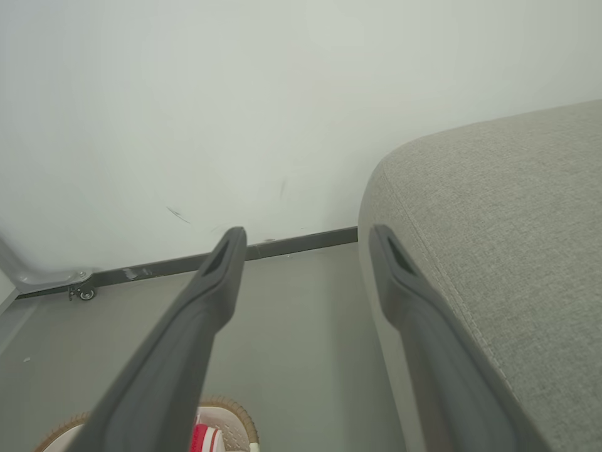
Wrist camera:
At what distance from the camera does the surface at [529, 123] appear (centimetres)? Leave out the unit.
35.7
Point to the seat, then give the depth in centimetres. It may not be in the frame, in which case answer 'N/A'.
[548, 250], 21.0 cm
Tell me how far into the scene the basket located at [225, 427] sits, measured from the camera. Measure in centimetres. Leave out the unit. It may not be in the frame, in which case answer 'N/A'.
37.7
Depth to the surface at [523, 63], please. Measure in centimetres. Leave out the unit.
59.5
